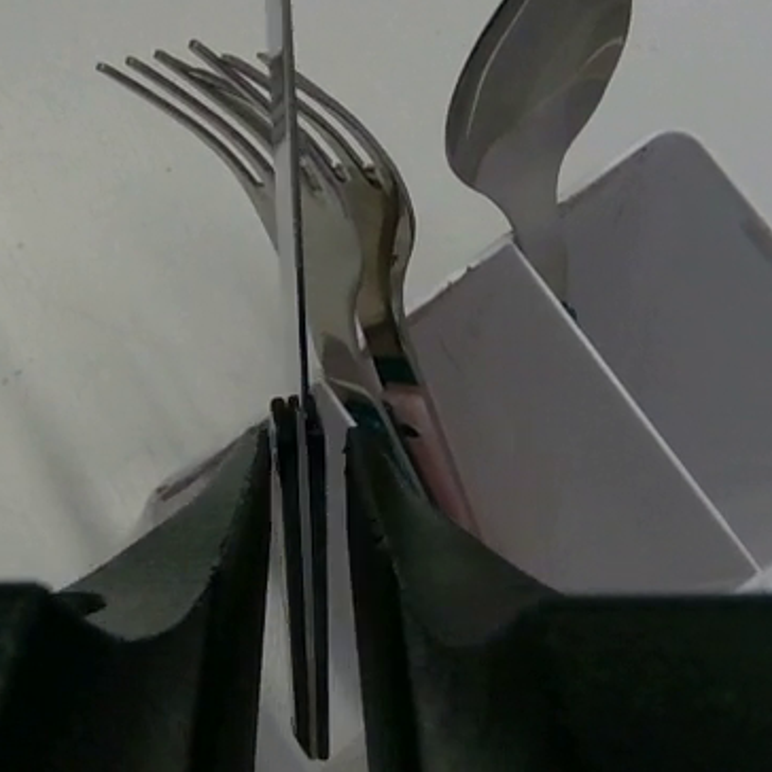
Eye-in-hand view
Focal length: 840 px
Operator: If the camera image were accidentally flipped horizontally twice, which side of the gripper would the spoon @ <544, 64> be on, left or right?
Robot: right
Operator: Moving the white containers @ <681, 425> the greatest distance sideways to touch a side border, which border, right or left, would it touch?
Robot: left
